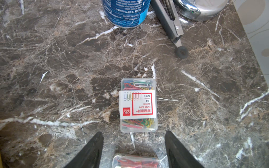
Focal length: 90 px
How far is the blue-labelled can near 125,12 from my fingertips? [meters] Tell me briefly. The gap between the jaw tips and the blue-labelled can near 125,12 is about 0.158 meters.
